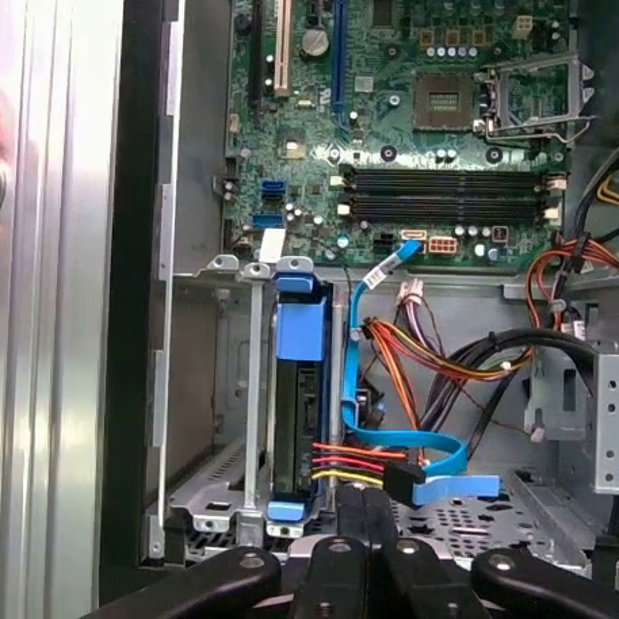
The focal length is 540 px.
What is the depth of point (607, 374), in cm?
22.9
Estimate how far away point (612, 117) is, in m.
0.328
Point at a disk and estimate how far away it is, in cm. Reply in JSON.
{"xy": [297, 382], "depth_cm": 25.1}
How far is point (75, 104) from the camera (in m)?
0.426
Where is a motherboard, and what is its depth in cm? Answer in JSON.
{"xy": [415, 119], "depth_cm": 38.0}
